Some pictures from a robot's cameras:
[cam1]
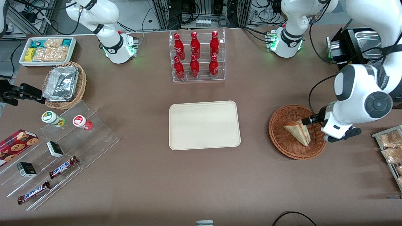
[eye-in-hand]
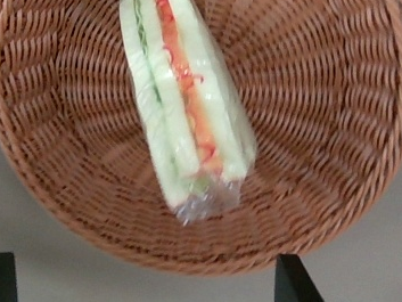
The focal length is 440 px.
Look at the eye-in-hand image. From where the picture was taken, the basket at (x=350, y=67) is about 316 mm away.
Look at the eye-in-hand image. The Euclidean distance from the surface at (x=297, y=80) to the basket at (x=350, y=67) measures 38 mm.
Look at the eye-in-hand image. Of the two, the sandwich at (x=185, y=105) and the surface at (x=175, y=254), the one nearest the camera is the sandwich at (x=185, y=105).
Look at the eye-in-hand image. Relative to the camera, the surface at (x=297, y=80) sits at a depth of 320 mm.
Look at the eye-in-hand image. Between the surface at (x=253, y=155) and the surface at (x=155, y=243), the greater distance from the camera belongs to the surface at (x=155, y=243).
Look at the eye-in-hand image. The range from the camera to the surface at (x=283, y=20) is 302 mm.
